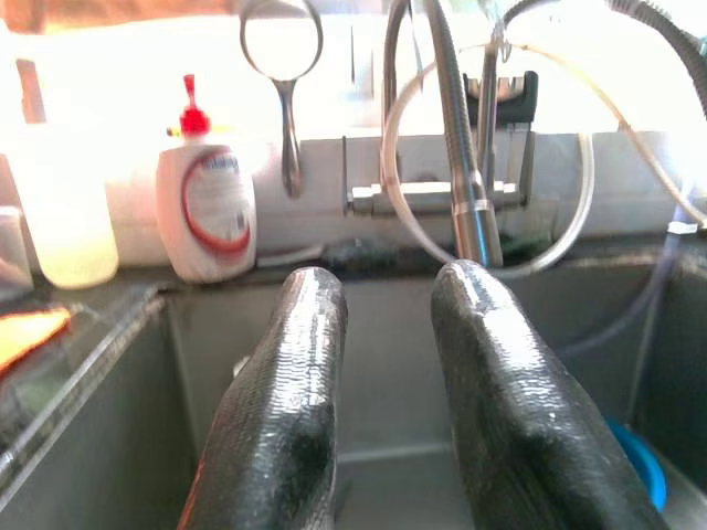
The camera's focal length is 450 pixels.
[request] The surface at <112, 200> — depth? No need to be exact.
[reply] 43 centimetres
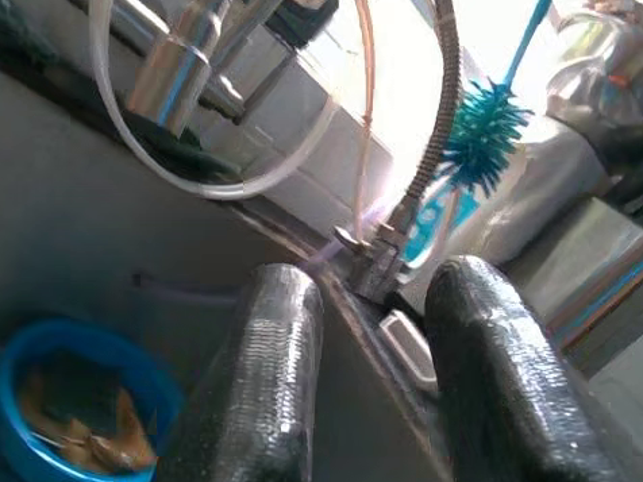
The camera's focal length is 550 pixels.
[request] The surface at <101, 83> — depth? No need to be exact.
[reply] 35 centimetres
